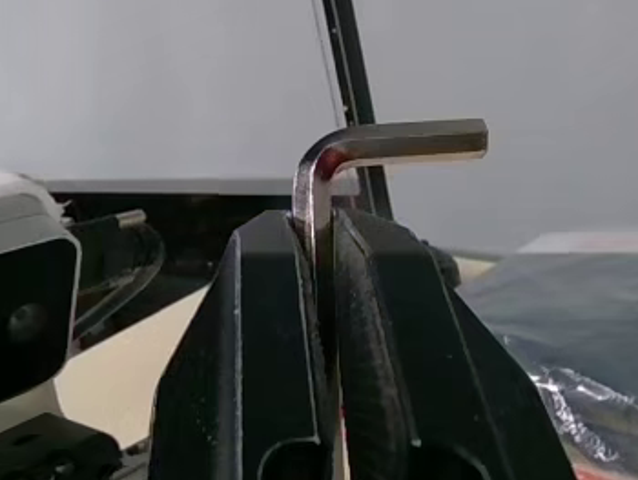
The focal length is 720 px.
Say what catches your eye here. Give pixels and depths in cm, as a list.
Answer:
- thin silver-grey bent hex key (365, 150): 10.0 cm

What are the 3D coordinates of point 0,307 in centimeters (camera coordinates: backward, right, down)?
(-13.8, -6.4, 1.4)

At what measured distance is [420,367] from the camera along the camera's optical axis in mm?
67

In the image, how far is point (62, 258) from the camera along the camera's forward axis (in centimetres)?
14.7

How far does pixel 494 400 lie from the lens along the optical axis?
0.07m

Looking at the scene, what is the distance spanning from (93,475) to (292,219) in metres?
0.09

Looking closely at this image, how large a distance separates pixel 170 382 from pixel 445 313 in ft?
0.09

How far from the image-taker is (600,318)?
45.8 cm

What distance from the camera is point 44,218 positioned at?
143 millimetres

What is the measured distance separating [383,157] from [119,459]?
98mm

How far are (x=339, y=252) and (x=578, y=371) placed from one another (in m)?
0.37

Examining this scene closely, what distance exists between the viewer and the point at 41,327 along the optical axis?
5.94 inches

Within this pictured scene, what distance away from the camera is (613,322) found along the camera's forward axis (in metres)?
0.45

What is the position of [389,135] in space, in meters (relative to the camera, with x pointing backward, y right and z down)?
(-0.100, 0.009, -0.014)

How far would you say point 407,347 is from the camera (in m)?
0.07
